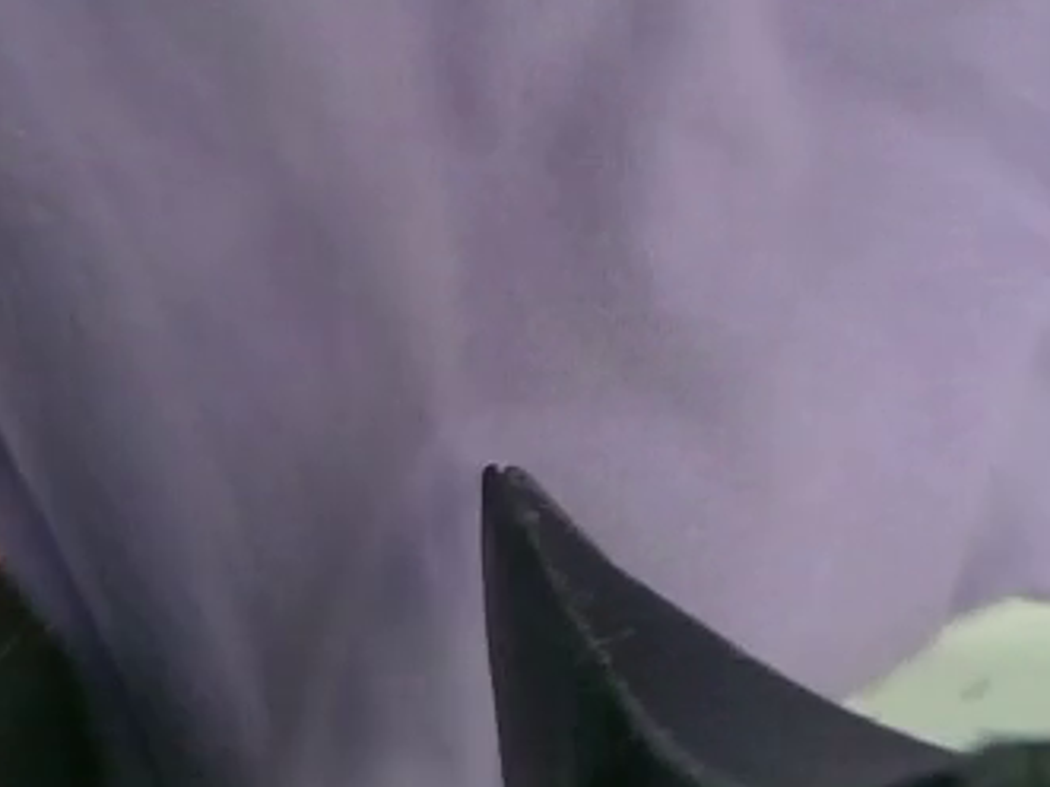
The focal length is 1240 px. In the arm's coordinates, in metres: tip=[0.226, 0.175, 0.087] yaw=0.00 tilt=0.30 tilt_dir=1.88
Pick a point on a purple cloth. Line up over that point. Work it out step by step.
Purple cloth: pixel (708, 17)
Where the gripper would land: (329, 468)
Offset right in the image ≈ 0.044 m
Offset up in the image ≈ 0.045 m
Image right, in the arm's axes = (cos(yaw), sin(yaw)) = (cos(0.00), sin(0.00)) = (1.000, 0.000)
Image up, in the arm's axes = (-sin(yaw), cos(yaw)) = (0.000, 1.000)
Move = offset right * image right + offset up * image up = 0.044 * (1.000, 0.000) + 0.045 * (0.000, 1.000) = (0.044, 0.045) m
Goal = tip + move = (0.226, 0.175) + (0.044, 0.045) = (0.270, 0.220) m
Distance to move = sqrt(0.044^2 + 0.045^2) = 0.063 m
Lined up already (within 0.02 m)? 0.063 >= 0.02, so no
